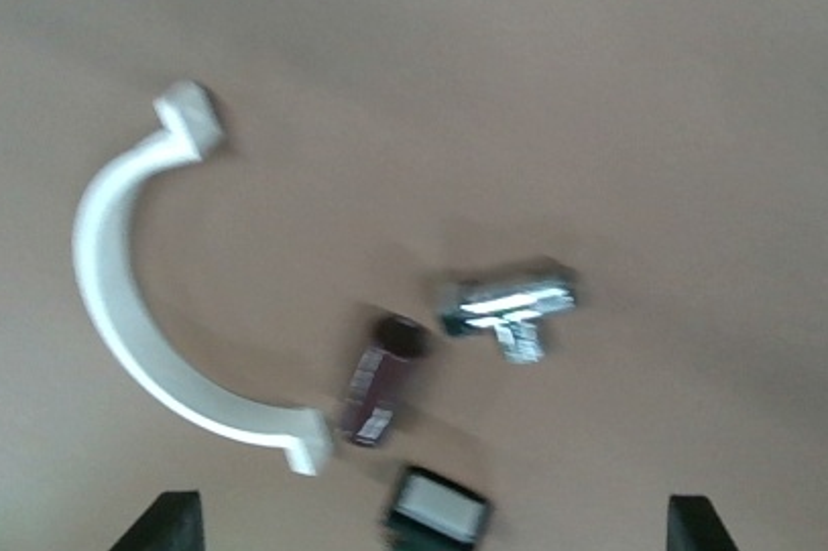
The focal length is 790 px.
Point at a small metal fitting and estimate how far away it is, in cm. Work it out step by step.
Location: (503, 301)
Opposite edges: (444, 328), (576, 305)
Apparent span = √((576 - 444)² + (328 - 305)²) = 134 px
Real span ≈ 6.0 cm
Depth = focal length × real span / apparent span = 790 × 6.0 / 134 = 35.4 cm
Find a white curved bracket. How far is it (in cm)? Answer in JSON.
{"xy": [190, 131], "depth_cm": 34.3}
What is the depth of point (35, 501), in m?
0.50
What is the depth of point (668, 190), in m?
0.32
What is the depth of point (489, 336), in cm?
37.3
